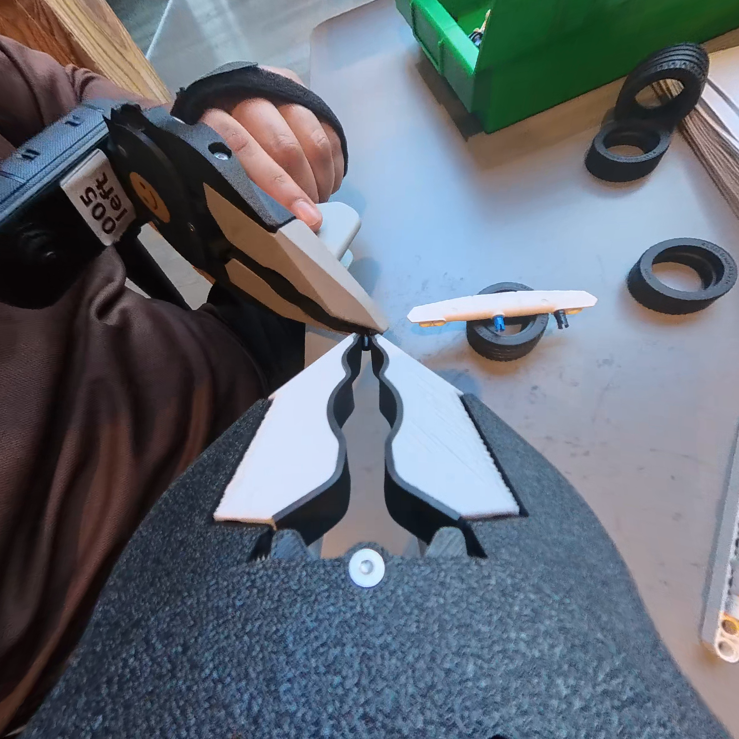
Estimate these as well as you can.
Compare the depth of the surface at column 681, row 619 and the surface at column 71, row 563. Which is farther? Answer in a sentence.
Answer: Of the surface at column 681, row 619 and the surface at column 71, row 563, the one sitting further away is the surface at column 71, row 563.
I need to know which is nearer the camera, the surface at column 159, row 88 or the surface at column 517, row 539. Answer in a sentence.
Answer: Looking at the surface at column 159, row 88 and the surface at column 517, row 539, what sits nearer the lens is the surface at column 517, row 539.
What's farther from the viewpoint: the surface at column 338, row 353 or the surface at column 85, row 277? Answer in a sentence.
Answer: Of the surface at column 338, row 353 and the surface at column 85, row 277, the camera is farther from the surface at column 85, row 277.
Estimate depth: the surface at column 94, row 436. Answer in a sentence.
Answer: The depth of the surface at column 94, row 436 is 192 millimeters.
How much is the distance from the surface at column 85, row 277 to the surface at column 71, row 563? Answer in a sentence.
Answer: The surface at column 85, row 277 and the surface at column 71, row 563 sit about 193 millimeters from each other.
